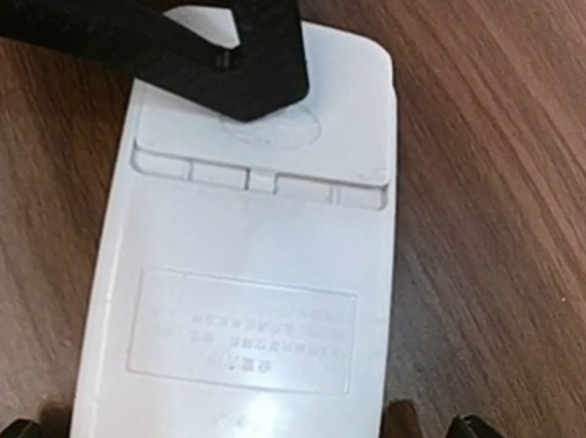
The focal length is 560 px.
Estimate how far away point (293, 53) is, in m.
0.089
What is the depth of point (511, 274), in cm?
12.0
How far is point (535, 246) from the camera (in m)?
0.123
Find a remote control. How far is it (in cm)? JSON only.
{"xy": [238, 327], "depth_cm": 9.0}
